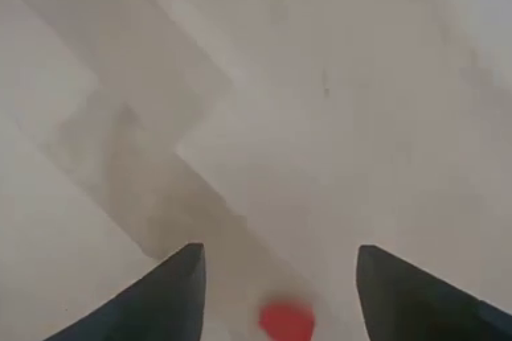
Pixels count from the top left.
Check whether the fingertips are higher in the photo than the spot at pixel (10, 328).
Yes.
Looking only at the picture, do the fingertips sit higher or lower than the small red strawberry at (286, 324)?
The fingertips are higher in the picture.
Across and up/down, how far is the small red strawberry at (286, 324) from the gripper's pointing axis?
You'd move 9 millimeters right and 79 millimeters down.
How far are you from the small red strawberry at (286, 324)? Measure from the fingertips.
115 millimeters from the fingertips.
